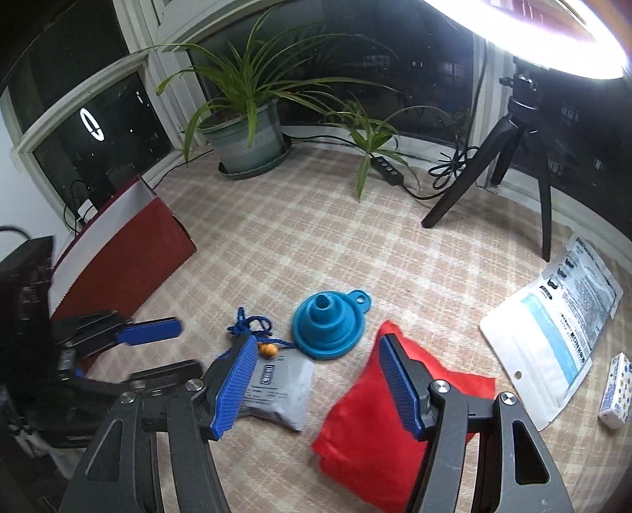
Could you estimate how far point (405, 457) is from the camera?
105 millimeters
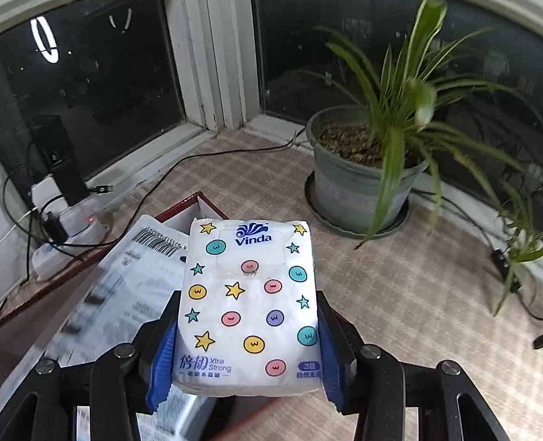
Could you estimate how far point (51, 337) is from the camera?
124 millimeters
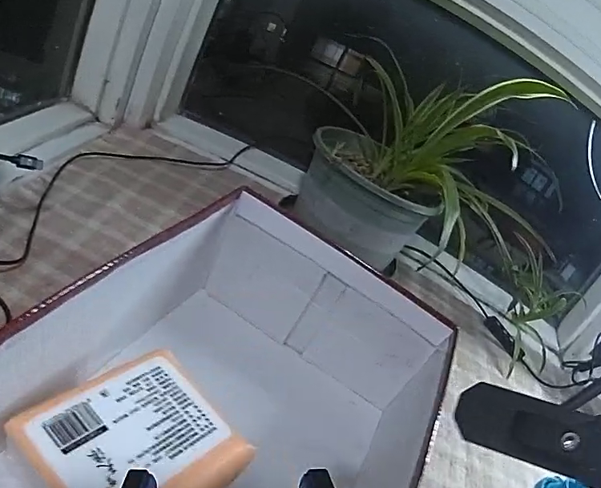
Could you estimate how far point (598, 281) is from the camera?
614 millimeters
